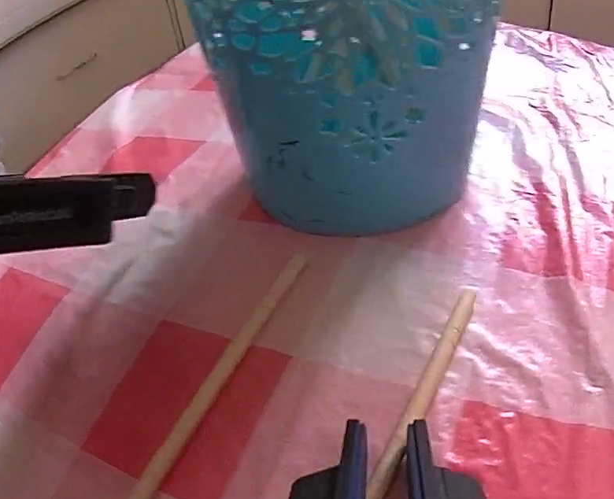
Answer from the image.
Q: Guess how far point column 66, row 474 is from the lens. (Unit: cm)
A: 13.0 cm.
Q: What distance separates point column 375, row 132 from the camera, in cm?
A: 15.4 cm.
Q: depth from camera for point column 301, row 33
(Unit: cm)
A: 13.1 cm.
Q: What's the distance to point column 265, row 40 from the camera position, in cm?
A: 13.6 cm.
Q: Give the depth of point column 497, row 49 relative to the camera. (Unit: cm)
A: 30.8 cm.
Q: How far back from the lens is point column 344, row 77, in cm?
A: 14.0 cm.
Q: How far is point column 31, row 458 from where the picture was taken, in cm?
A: 13.6 cm.
